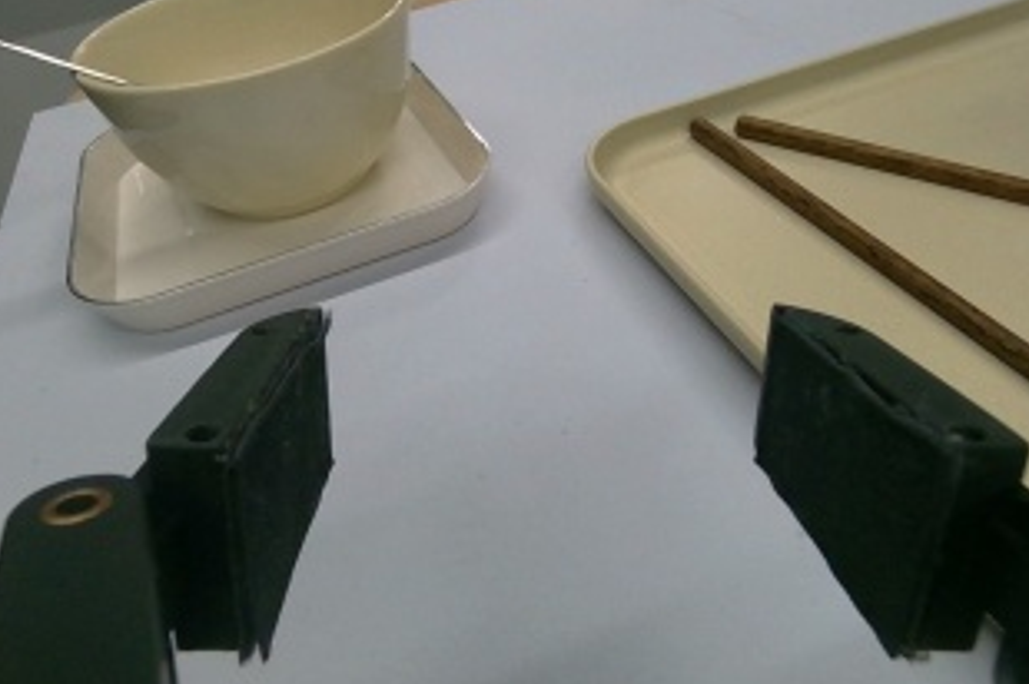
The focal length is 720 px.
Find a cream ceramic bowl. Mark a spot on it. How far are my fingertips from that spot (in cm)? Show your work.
Where the fingertips would meet: at (530, 363), depth: about 11.4 cm
Cream ceramic bowl: at (270, 121), depth: about 22.8 cm
Forward = object depth - fingertip depth = 22.8 - 11.4 = 11.4 cm
Right of the fingertips: about -7.3 cm
Down from the fingertips: about -6.9 cm
Distance = sqrt(forward^2 + right^2 + down^2) = sqrt(11.4^2 + (-7.3)^2 + (-6.9)^2) = 15.2 cm
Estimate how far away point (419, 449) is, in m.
0.188
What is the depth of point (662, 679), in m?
0.137
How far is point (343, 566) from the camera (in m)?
0.166
